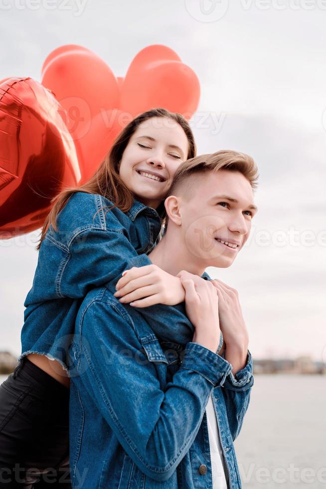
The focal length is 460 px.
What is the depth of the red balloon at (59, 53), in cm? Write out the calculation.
Endpoints: (41, 73), (91, 51)
True size ≈ 35.0 cm
Size in the image = √((91 − 41)² + (73 − 51)²) = 55 px
Depth = focal length × true size / size in the image = 460 × 35.0 / 55 = 292.7 cm
